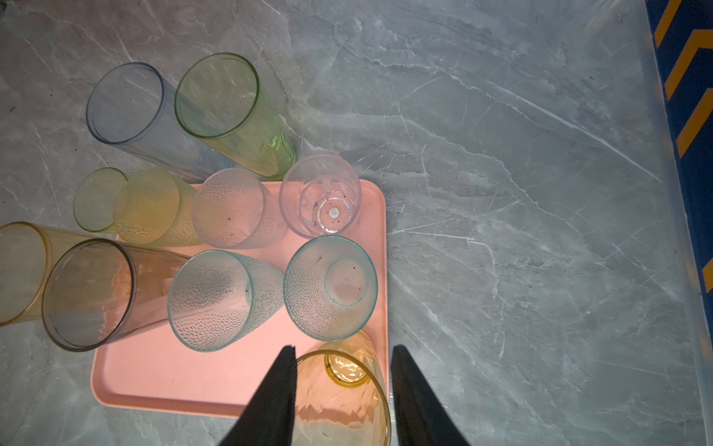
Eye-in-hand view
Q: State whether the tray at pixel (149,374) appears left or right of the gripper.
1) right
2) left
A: 2)
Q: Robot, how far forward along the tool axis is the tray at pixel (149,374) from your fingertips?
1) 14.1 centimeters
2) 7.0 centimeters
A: 1)
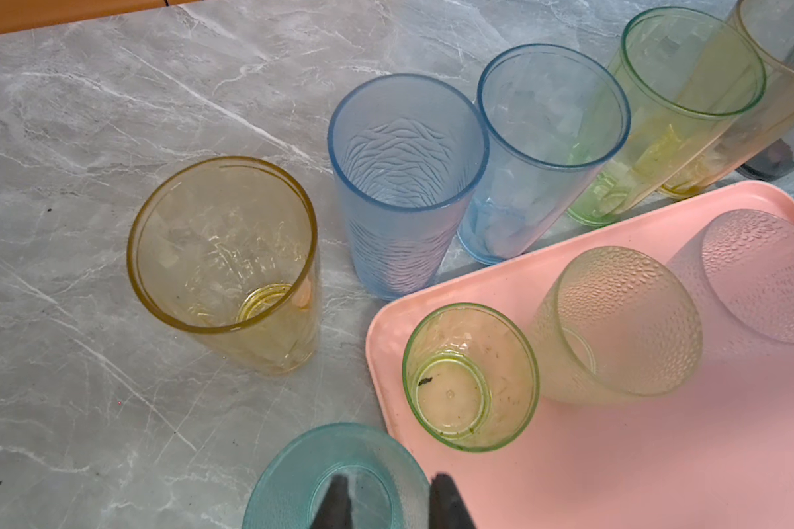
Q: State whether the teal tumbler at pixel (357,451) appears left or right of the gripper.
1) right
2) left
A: 2)
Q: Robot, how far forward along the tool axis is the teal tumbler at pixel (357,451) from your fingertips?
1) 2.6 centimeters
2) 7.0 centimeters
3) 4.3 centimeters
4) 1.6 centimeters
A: 2)
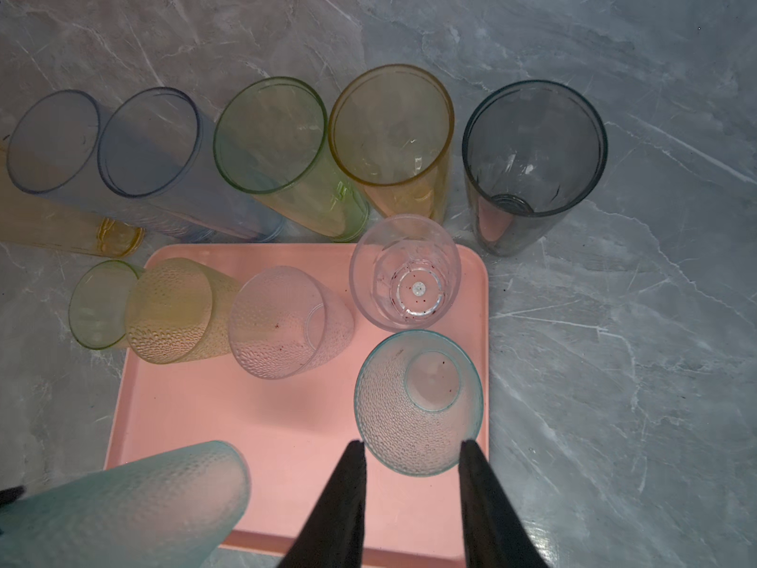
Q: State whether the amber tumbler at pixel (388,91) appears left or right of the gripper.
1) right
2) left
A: 2)
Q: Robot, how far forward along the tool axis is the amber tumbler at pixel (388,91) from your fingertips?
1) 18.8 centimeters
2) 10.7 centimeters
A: 1)
